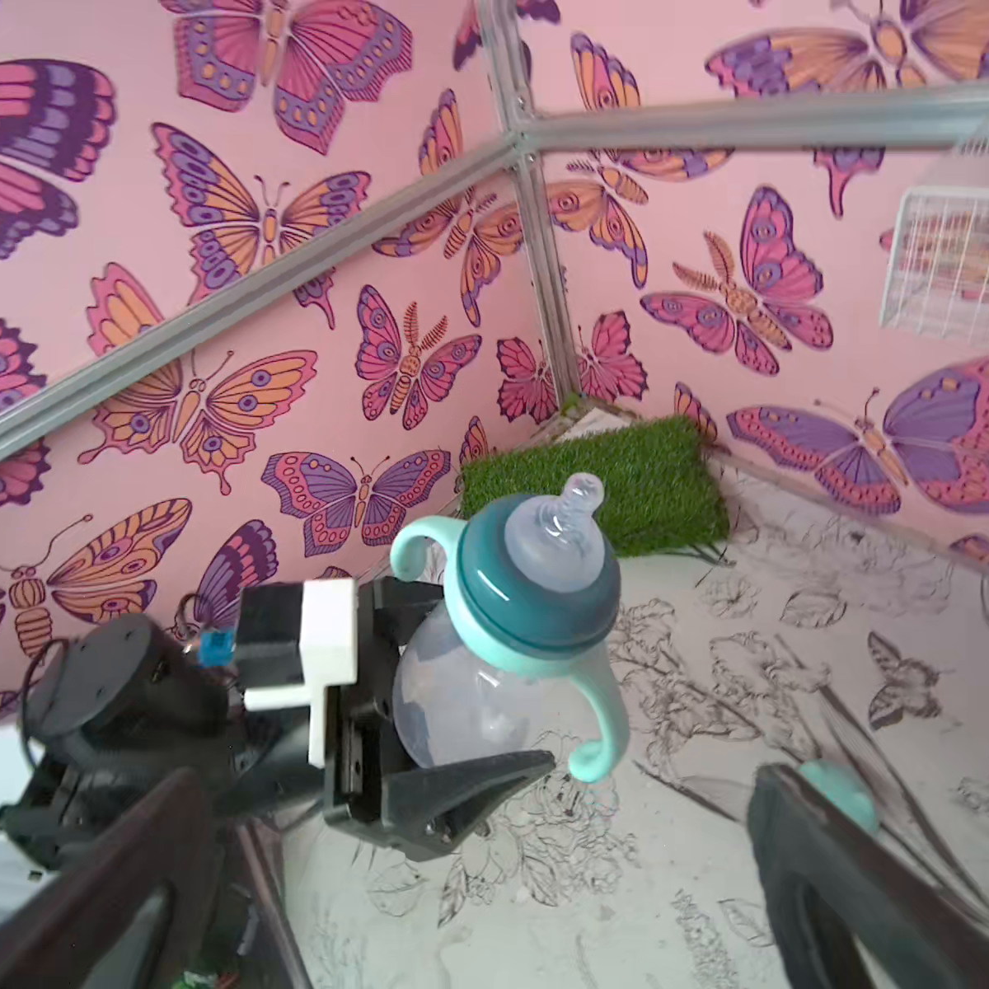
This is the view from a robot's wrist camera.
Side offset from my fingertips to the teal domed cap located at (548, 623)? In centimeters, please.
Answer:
2.4 centimeters to the right
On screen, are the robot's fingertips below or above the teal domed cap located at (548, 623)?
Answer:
below
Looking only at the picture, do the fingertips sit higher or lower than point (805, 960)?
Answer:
higher
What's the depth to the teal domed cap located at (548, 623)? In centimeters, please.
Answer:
19.2 centimeters
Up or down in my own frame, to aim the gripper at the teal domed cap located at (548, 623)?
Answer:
down
